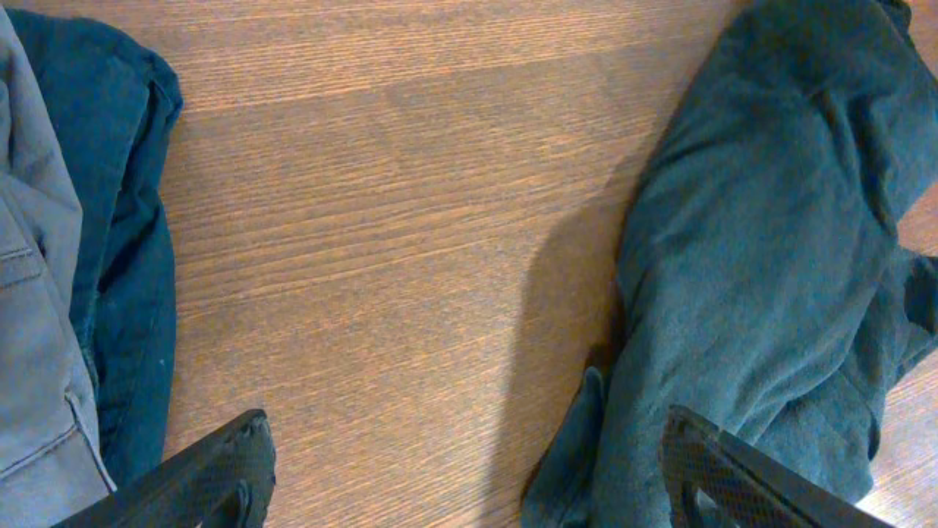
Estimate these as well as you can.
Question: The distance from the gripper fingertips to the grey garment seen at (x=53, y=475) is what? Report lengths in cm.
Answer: 14.3cm.

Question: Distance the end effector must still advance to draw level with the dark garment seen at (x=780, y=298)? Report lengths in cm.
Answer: 16.1cm.

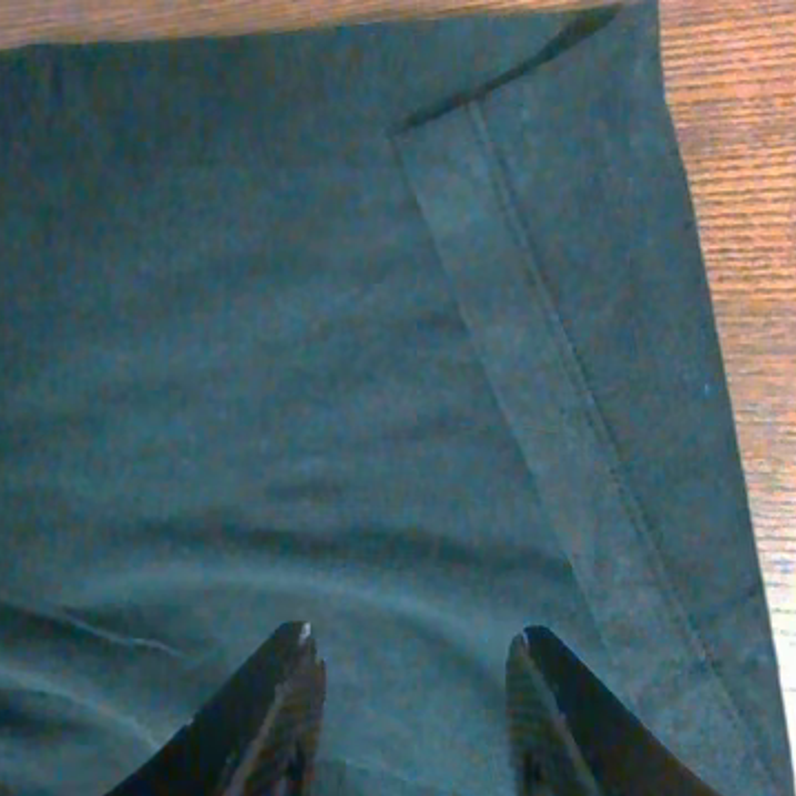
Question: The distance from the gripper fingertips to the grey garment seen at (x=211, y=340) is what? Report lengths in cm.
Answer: 14.2cm.

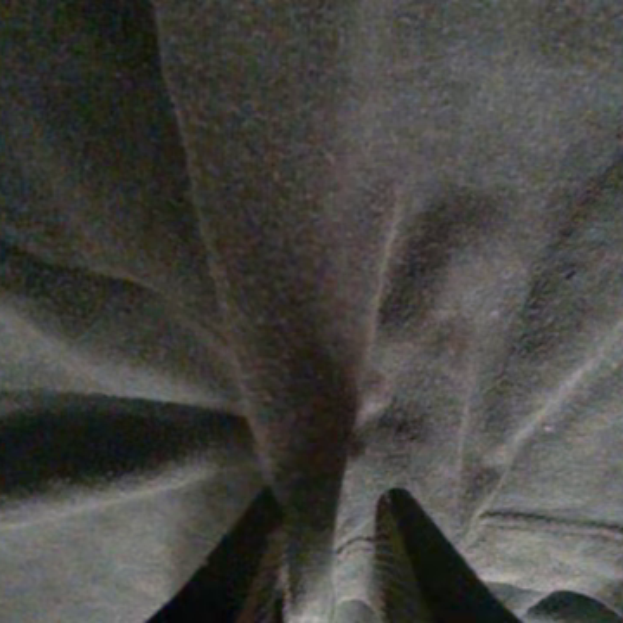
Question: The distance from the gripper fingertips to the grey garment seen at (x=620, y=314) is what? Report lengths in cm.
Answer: 7.0cm.

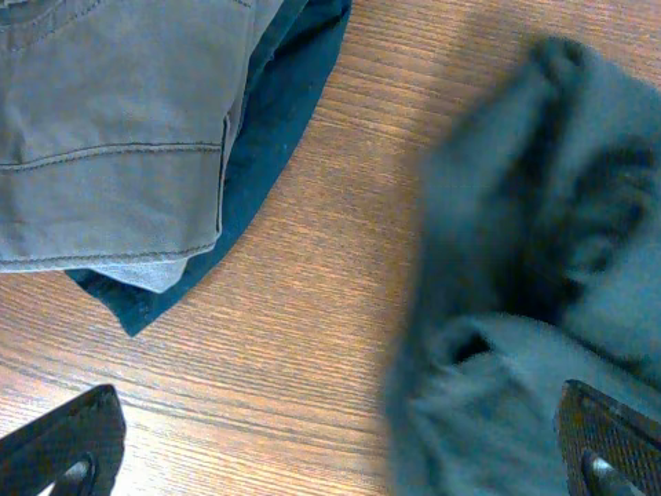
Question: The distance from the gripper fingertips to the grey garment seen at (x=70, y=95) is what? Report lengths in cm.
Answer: 13.2cm.

